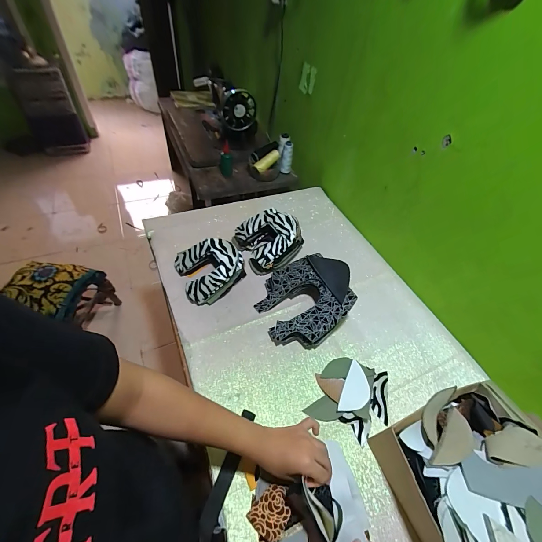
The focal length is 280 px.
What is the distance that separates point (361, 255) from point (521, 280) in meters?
0.35

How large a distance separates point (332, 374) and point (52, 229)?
2.00 m

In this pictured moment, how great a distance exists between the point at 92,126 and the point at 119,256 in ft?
4.53

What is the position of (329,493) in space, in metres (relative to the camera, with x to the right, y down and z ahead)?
(0.092, 0.349, 0.434)

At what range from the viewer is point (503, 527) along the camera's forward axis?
1.140 feet

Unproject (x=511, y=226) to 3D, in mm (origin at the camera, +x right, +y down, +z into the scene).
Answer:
(454, -83, 523)

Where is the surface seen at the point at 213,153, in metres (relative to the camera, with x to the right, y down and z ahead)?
(-0.220, -0.446, 1.056)

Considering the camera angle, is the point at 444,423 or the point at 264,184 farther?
the point at 264,184

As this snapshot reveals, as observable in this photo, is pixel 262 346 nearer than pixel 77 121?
Yes

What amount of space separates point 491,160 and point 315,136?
579 millimetres

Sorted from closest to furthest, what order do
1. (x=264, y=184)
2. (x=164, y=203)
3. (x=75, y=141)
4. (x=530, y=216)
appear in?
(x=530, y=216) < (x=264, y=184) < (x=164, y=203) < (x=75, y=141)

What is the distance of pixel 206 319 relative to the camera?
63.6 cm

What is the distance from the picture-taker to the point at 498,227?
0.54 m

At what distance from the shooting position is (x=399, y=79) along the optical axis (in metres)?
0.67

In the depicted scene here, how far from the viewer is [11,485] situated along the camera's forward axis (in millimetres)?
144

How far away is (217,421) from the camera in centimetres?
37.6

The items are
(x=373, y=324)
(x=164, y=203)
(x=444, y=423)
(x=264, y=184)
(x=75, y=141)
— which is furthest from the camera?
(x=75, y=141)

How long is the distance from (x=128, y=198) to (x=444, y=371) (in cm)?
225.8

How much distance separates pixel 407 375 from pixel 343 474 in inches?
9.68

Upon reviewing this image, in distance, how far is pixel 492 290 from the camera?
0.56 meters

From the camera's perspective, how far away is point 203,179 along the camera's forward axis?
991 millimetres

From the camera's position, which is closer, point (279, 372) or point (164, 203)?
point (279, 372)

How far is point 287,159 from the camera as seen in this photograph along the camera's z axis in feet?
3.37
